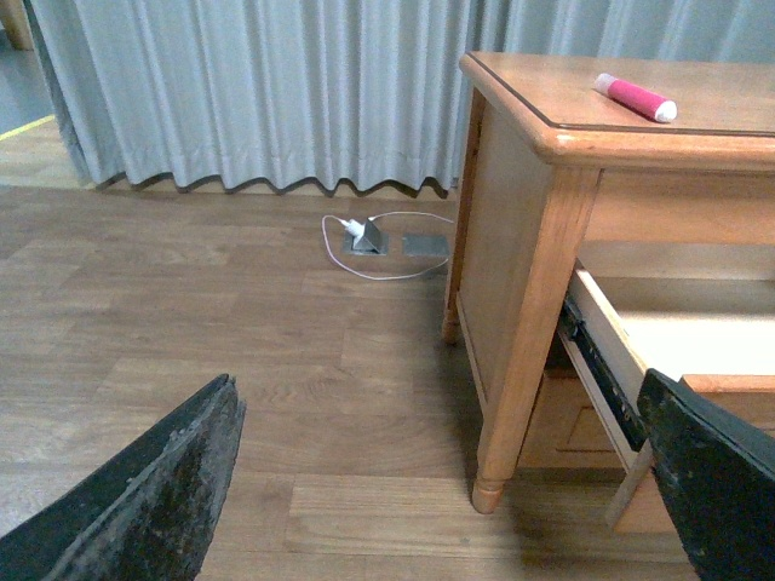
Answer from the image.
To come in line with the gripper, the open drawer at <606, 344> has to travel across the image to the left.
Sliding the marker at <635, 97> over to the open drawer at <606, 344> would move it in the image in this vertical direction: down.
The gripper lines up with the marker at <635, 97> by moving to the right.
